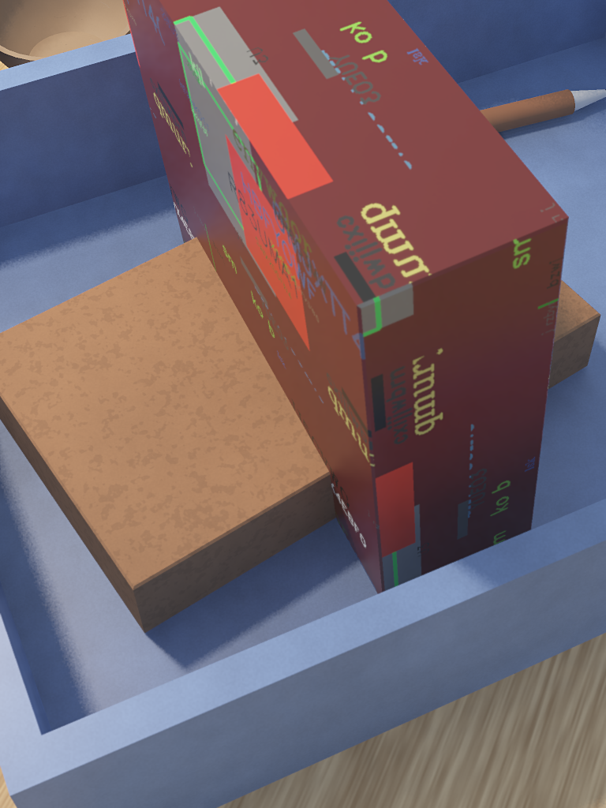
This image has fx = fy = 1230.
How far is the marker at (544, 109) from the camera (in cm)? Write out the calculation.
Physical size ≈ 1.2 cm
Edges: (541, 96), (547, 119)
Size in pixels = sqrt((547 - 541)^2 + (119 - 96)^2) = 24 px
Depth = focal length * physical size / size in pixels = 1230 * 1.2 / 24 = 61.5 cm
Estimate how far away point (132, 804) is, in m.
0.368
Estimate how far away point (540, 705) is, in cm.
42.0
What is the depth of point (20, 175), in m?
0.543
